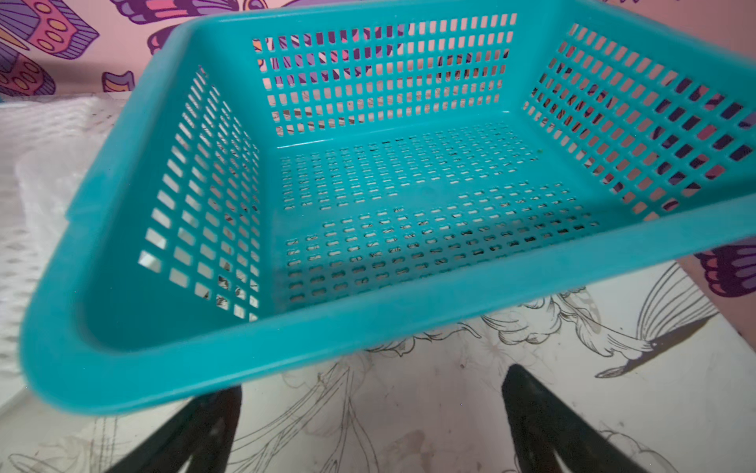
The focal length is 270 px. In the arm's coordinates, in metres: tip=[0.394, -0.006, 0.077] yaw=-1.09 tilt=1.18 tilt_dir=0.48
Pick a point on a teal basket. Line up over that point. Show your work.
Teal basket: pixel (360, 173)
Where the gripper would land: (373, 383)
Gap right in the picture: about -0.013 m
Gap up in the picture: about 0.184 m
Picture right, in the arm's axes = (cos(yaw), sin(yaw)) = (cos(-1.09), sin(-1.09)) = (0.462, -0.887)
Picture up, in the arm's axes = (-sin(yaw), cos(yaw)) = (0.887, 0.462)
Move = gap right * picture right + gap up * picture up = -0.013 * (0.462, -0.887) + 0.184 * (0.887, 0.462) = (0.157, 0.097) m
Target = tip + move = (0.394, -0.006) + (0.157, 0.097) = (0.551, 0.091) m
Length of the move = sqrt(0.157^2 + 0.097^2) = 0.185 m
Lined up before moving (within 0.02 m)? 0.185 >= 0.02, so no
